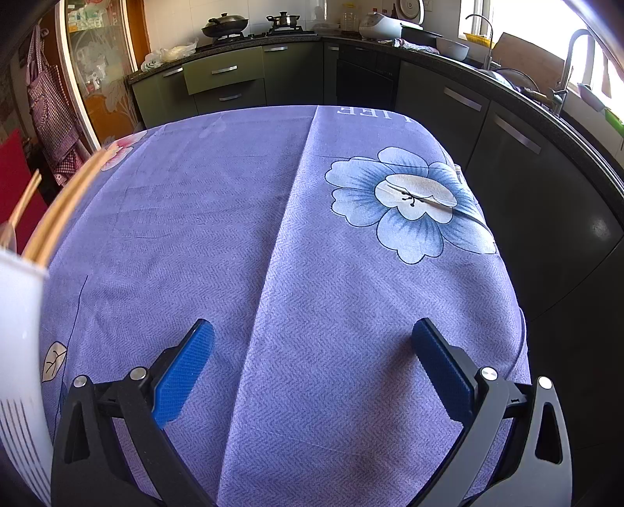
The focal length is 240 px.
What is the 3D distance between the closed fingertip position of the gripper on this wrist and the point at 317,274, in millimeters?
27

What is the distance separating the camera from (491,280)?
0.398 ft

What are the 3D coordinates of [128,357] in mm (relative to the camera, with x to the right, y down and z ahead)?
(-106, 58, 102)

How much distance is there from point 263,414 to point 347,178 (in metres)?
0.172

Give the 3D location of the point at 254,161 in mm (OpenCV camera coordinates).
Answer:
(-50, -87, 203)

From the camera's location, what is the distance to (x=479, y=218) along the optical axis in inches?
5.94

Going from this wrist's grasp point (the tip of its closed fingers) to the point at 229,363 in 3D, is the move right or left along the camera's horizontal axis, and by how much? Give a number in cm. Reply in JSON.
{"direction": "left", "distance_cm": 4.0}

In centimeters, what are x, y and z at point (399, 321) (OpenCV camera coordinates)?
(4.6, 3.3, 11.5)

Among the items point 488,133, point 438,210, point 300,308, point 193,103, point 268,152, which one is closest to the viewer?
point 300,308

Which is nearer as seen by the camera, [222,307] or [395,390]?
[395,390]

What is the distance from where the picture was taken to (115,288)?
5.05 inches

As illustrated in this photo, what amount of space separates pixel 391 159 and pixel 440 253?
109 millimetres

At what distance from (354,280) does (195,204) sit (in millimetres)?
135

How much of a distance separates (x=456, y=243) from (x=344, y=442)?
13.7 centimetres

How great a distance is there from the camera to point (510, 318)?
10.4 centimetres

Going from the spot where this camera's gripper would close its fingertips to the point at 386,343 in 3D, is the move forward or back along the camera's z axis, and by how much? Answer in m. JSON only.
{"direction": "back", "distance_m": 0.020}

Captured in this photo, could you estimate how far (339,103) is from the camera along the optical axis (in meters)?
1.186

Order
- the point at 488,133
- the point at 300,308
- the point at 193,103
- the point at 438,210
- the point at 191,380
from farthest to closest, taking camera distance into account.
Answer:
1. the point at 193,103
2. the point at 488,133
3. the point at 438,210
4. the point at 300,308
5. the point at 191,380

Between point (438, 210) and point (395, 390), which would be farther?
point (438, 210)

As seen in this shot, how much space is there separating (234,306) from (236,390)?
0.147 ft

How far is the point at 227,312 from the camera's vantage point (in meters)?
0.120

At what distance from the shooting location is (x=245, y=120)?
0.267 meters

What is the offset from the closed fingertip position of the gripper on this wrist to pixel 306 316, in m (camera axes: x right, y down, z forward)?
(-0.003, -0.007, -0.010)

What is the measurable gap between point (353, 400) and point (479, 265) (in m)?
0.115

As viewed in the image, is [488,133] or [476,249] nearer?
[476,249]

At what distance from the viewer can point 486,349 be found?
9.8 cm

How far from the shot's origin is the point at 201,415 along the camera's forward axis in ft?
0.289
